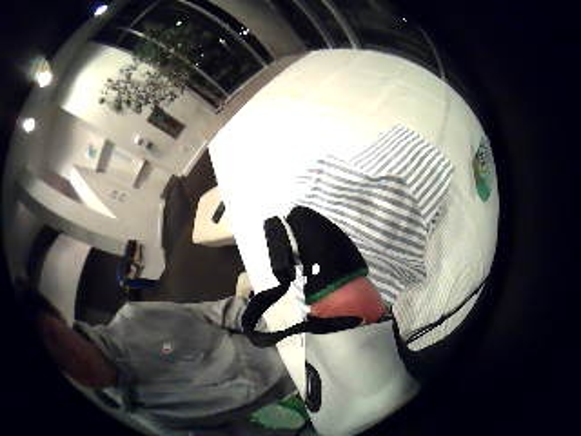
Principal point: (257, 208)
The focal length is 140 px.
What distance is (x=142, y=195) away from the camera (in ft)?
10.298

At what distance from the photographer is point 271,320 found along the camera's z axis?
0.216 m

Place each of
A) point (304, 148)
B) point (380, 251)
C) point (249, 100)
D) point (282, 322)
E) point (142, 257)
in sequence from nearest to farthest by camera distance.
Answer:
point (380, 251)
point (282, 322)
point (304, 148)
point (249, 100)
point (142, 257)

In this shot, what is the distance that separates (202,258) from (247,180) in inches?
61.83

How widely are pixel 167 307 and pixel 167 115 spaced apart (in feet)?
10.371

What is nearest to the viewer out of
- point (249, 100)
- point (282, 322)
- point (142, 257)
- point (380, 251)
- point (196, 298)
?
point (380, 251)

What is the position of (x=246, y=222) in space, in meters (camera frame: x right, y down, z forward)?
(-0.029, 0.035, 0.346)

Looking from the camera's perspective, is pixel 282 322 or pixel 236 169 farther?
pixel 236 169

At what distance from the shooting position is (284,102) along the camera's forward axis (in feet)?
1.385

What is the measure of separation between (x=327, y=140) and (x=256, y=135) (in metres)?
0.262

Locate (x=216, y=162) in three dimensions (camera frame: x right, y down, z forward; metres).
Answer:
(-0.178, -0.200, 0.584)

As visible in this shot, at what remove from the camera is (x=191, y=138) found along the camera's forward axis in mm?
2703

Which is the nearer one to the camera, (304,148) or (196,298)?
(304,148)

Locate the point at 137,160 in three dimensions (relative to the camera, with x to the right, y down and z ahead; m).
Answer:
(-2.920, -1.151, 2.614)

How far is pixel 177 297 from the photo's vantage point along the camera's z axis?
177.6 cm

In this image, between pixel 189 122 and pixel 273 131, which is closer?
pixel 273 131

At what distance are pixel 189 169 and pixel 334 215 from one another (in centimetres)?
360.3

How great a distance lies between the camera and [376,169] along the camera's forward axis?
0.514 ft

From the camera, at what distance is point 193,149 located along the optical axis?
114.15 inches

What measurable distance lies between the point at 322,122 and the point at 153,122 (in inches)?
126.47

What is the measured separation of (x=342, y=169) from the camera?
0.149m

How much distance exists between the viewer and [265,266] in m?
0.268

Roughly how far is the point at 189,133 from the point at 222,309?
324.0 cm
